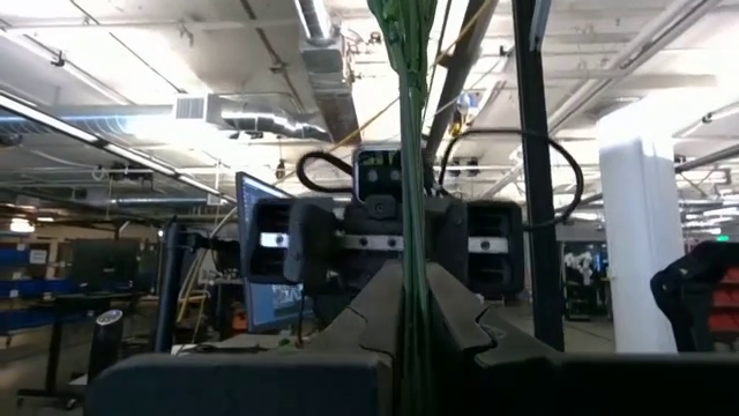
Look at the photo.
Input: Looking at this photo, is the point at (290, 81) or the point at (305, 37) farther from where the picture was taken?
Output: point at (290, 81)
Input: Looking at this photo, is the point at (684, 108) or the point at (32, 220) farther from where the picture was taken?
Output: point at (32, 220)
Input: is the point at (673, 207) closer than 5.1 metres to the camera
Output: yep
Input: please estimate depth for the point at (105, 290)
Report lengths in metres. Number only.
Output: 3.47
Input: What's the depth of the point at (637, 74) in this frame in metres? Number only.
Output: 3.56
